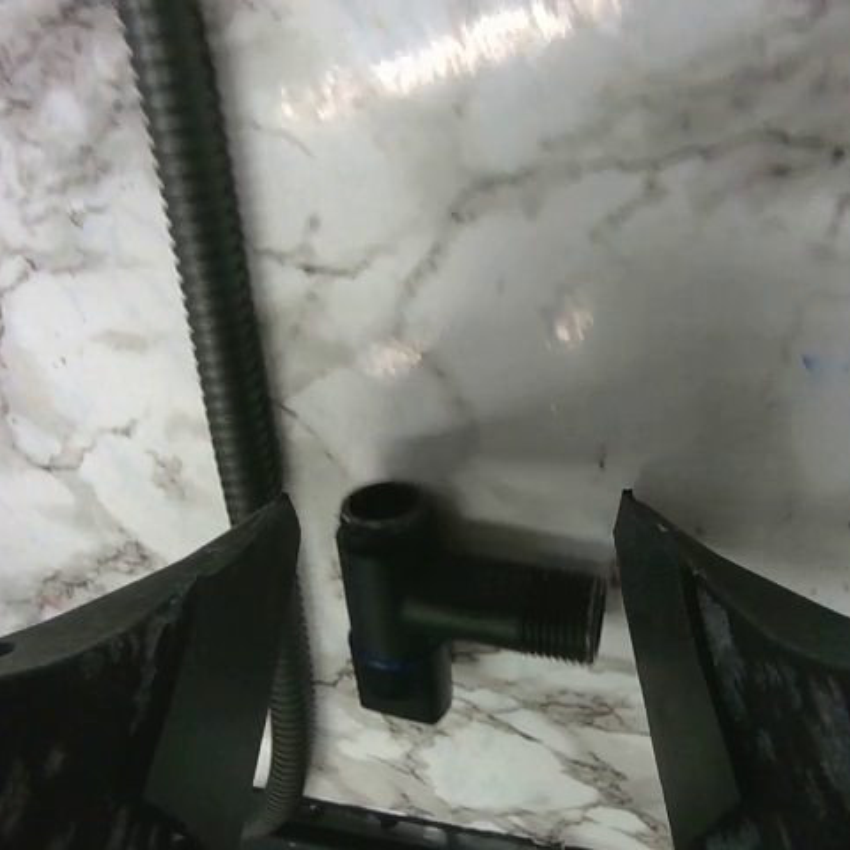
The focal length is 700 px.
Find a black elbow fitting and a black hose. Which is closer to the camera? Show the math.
Black elbow fitting: at (418, 597), depth ≈ 15.9 cm
Black hose: at (167, 39), depth ≈ 12.7 cm
Comparison: 12.7 < 15.9
Answer: black hose
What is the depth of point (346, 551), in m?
0.158
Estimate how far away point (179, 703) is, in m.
0.091
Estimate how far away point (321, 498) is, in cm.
18.3
